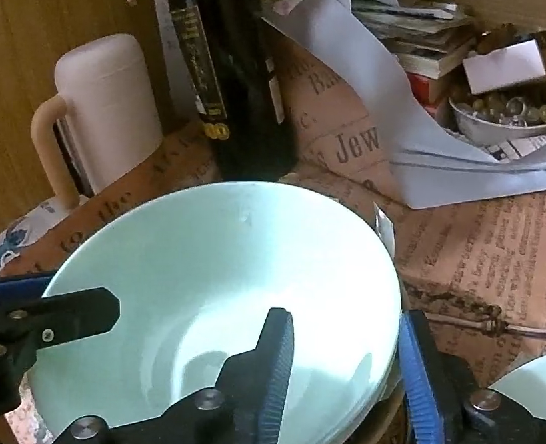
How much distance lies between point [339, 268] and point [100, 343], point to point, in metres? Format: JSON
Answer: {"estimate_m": 0.111}
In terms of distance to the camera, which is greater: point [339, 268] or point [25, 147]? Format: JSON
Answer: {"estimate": "point [25, 147]"}
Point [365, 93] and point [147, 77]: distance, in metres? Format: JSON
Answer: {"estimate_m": 0.186}
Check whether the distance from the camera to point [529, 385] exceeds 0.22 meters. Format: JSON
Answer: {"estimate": false}
